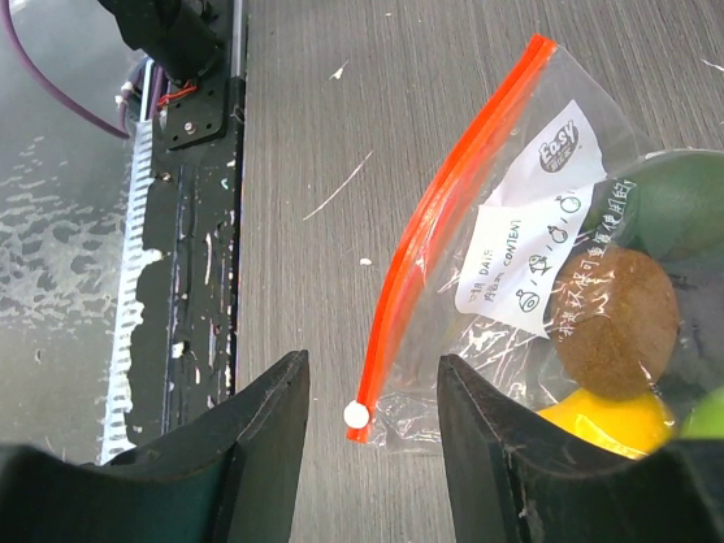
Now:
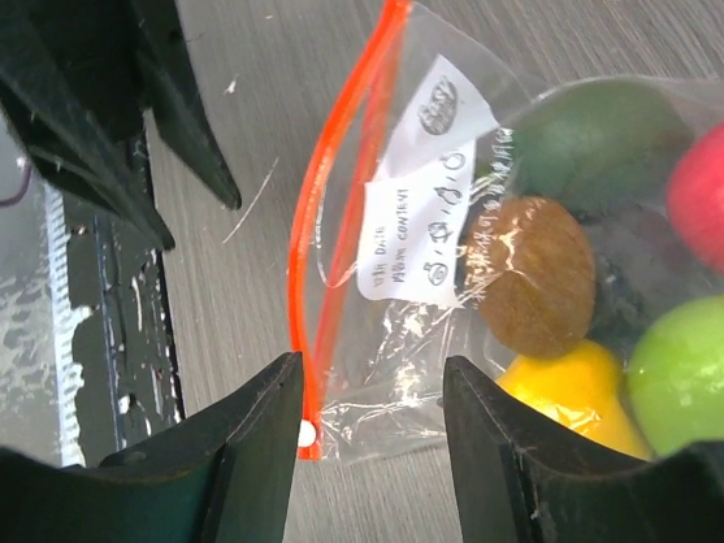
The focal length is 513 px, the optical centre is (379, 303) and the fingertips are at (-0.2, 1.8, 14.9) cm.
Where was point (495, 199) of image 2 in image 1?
[600, 247]
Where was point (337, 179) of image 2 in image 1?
[455, 196]
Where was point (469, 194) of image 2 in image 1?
[576, 237]
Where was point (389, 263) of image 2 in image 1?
[487, 283]
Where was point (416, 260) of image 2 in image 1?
[510, 285]
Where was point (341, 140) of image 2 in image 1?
[468, 161]
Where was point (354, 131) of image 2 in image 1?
[481, 155]
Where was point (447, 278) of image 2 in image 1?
[538, 308]
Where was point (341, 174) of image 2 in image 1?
[459, 192]
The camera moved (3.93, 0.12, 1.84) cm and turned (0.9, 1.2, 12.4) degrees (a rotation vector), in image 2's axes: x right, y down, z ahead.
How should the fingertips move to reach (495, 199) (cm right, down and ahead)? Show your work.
Same point in image 1: (600, 247)
Lens distortion: small
With the camera's turn undone = (600, 247) rotated by (-0.9, -1.2, -12.4) degrees = (571, 211)
Parallax in x = 571 - 495 = 76 px
Pixels from centre = 571 - 379 = 192 px
Depth = (focal length * move right - pixels from centre * move ahead) / parallax = (513 * 3.93 - 192 * 1.84) / 76 = (2016.09 - 353.28) / 76 = 1662.81 / 76 = 21.9 cm
Right of the camera = (x - centre x) * depth / focal length = (495 - 379) * 21.9 / 513 = 5.0 cm
Down from the camera = (y - centre y) * depth / focal length = (199 - 303) * 21.9 / 513 = -4.4 cm
From the fingertips = (right, down, depth) - fingertips = (5.0, -4.4, 21.9) - (-0.2, 1.8, 14.9) = (5.2, -6.2, 7.0) cm
Between the fingers? no
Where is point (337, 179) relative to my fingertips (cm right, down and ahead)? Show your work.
Same point in image 1: (455, 196)
Lens distortion: small
With the camera's turn undone = (455, 196) rotated by (-0.9, -1.2, -12.4) degrees = (420, 192)
Parallax in x = 420 - 337 = 83 px
Pixels from centre = 420 - 379 = 41 px
Depth = (focal length * move right - pixels from centre * move ahead) / parallax = (513 * 3.93 - 41 * 1.84) / 83 = (2016.09 - 75.44) / 83 = 1940.65 / 83 = 23.4 cm
Right of the camera = (x - centre x) * depth / focal length = (337 - 379) * 23.4 / 513 = -1.9 cm
Down from the camera = (y - centre y) * depth / focal length = (179 - 303) * 23.4 / 513 = -5.7 cm
From the fingertips = (right, down, depth) - fingertips = (-1.9, -5.7, 23.4) - (-0.2, 1.8, 14.9) = (-1.7, -7.5, 8.5) cm
Between the fingers? no
